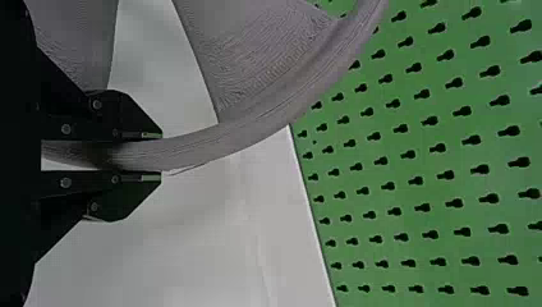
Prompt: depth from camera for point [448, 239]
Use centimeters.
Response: I'd estimate 48.0 centimeters.

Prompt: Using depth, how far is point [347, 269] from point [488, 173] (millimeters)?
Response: Estimated: 321 millimeters.

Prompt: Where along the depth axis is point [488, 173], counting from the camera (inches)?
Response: Roughly 17.4 inches from the viewpoint.

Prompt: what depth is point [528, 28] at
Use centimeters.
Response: About 41.3 centimeters from the camera.

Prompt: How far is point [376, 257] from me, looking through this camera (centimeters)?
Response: It's 55.1 centimeters away.

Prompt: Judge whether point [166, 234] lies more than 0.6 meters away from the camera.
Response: No

